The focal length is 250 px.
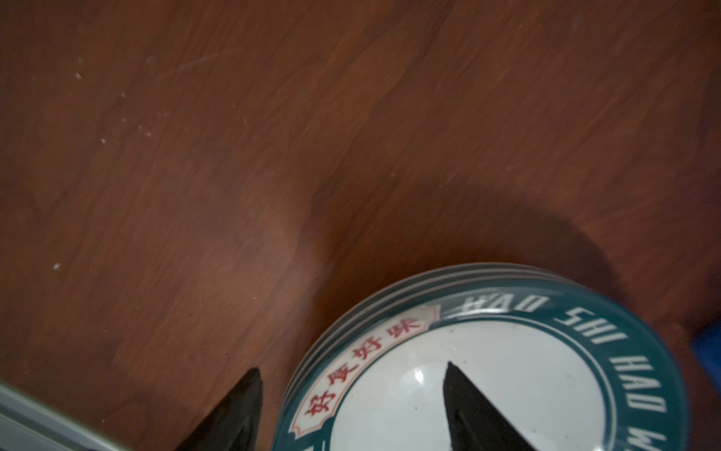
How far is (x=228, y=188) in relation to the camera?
12.1cm

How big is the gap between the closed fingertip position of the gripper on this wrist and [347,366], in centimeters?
1.7

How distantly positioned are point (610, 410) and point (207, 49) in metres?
0.248

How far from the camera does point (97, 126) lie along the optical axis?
11.3 cm

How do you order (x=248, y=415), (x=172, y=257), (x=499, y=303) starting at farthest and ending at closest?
(x=172, y=257) → (x=499, y=303) → (x=248, y=415)

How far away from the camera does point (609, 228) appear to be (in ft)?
0.434

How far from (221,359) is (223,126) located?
115 mm

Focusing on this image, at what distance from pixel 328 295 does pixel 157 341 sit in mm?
97

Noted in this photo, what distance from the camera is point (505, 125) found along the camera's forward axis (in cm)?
11.9

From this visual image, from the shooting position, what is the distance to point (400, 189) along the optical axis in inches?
4.89

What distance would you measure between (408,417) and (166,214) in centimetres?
15.7

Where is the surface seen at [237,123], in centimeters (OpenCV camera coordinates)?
(-5.3, -4.7, 11.5)

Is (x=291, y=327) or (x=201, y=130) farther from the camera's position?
(x=291, y=327)

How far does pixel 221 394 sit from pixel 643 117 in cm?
25.7

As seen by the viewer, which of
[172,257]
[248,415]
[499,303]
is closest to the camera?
[248,415]

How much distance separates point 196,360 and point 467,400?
141mm

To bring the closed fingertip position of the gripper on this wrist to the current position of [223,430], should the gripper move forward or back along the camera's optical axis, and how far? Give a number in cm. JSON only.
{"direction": "back", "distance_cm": 2.8}

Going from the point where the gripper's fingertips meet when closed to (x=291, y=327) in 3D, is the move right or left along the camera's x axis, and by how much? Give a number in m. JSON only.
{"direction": "left", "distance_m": 0.034}

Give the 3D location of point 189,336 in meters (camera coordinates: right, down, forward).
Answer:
(-0.090, 0.052, 0.138)

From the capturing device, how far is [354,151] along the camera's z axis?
0.392 ft

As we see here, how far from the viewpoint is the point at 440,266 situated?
0.440ft

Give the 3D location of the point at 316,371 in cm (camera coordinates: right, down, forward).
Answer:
(-1.6, 5.3, 10.4)

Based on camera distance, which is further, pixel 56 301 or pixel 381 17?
pixel 56 301

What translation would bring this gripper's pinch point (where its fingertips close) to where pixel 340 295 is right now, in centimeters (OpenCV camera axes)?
(-0.7, -2.0, 4.2)

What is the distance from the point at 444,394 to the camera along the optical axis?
3.65 inches

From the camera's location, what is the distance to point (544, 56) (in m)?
0.113
